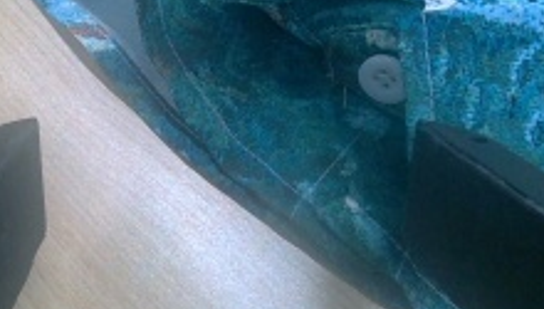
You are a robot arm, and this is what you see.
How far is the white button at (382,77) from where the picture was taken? The camera is 5.1 inches from the white button at (382,77).
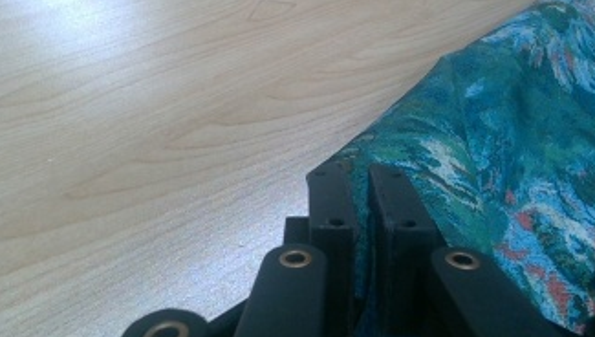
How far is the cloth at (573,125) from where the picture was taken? The camera is 7.7 inches from the cloth at (573,125).
